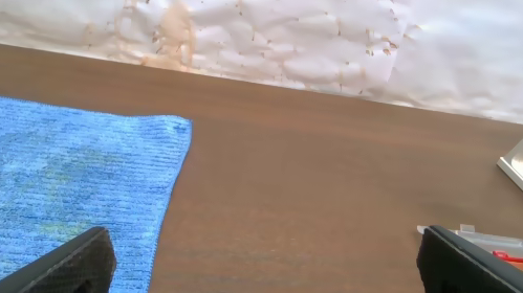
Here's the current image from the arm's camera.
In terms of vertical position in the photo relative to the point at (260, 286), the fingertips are further up.
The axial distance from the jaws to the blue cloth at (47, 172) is 7.8 inches.
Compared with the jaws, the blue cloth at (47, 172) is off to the left.
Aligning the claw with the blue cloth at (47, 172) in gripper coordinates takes 8.9 inches to the left and 4.9 inches down.
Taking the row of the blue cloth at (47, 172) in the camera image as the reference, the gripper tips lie below it.
